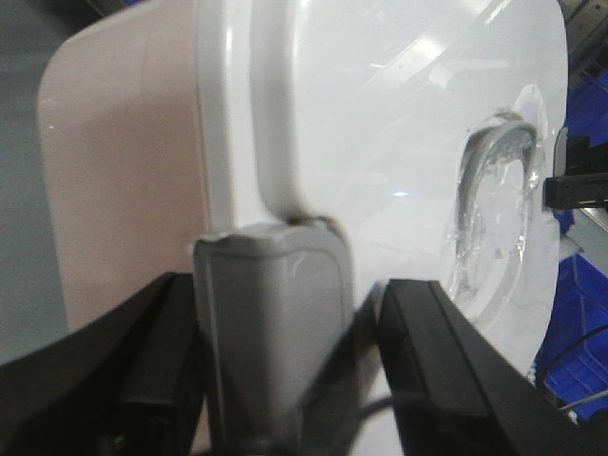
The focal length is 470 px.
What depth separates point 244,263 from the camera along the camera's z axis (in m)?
0.085

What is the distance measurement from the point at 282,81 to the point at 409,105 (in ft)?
0.174

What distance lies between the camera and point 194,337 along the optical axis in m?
0.089

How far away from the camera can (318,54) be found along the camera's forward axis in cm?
9.9

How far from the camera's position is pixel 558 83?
26.7 centimetres

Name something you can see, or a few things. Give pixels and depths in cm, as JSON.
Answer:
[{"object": "grey boxy clip", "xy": [271, 332], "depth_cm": 8.7}, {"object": "white bin", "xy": [380, 114], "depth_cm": 12.2}, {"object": "sunken round handle", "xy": [494, 199], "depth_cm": 21.0}]

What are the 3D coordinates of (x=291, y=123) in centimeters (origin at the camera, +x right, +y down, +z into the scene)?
(-0.1, -1.7, 9.5)

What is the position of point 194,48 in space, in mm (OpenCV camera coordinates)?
(-19, -31, 92)

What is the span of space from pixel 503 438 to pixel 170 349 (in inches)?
2.14

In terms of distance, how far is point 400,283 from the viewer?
4.19 inches

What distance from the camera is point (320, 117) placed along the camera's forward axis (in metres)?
0.101

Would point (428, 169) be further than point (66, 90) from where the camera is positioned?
Yes

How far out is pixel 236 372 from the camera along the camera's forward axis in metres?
0.091

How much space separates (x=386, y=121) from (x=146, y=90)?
60 mm

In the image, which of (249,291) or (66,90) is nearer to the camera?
(249,291)

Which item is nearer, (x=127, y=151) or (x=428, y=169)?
(x=127, y=151)

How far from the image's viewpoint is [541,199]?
0.952 ft

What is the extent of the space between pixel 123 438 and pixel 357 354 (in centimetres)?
5.3
